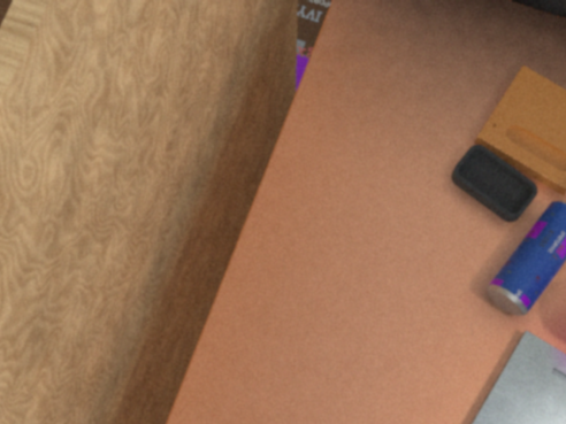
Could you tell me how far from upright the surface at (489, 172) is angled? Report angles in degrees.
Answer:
90 deg
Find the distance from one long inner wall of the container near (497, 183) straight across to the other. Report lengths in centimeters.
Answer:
4.3 centimetres
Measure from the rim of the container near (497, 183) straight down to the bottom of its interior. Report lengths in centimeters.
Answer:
1.5 centimetres
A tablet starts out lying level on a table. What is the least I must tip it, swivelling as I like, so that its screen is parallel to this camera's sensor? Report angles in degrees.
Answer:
18 deg
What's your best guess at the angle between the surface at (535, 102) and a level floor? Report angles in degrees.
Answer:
0 deg
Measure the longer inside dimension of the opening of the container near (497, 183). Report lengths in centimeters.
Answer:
8.6 centimetres
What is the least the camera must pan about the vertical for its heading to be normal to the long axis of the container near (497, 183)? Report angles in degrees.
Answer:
39 deg
